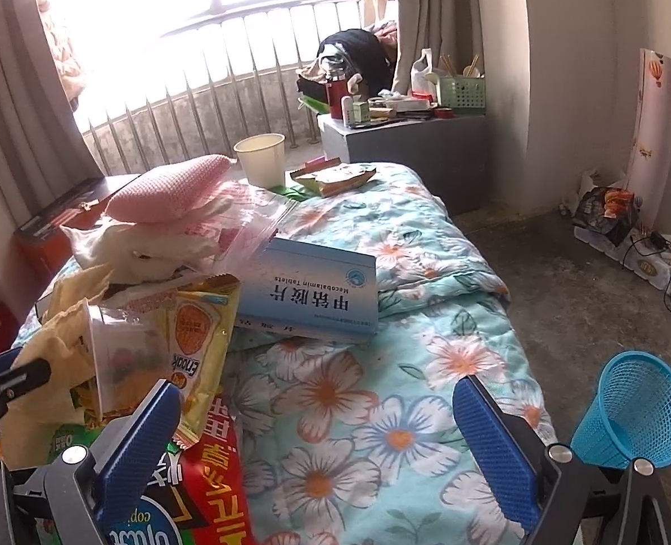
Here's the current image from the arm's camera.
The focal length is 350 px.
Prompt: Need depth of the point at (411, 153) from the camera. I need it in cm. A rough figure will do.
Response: 114 cm

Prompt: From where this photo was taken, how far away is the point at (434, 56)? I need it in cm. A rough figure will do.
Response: 109 cm

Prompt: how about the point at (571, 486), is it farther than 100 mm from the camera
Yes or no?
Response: No

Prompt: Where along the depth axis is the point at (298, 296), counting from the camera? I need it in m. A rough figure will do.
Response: 0.26 m

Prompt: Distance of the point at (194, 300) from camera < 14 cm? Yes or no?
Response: No

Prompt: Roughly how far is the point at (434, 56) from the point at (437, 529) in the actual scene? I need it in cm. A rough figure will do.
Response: 138 cm

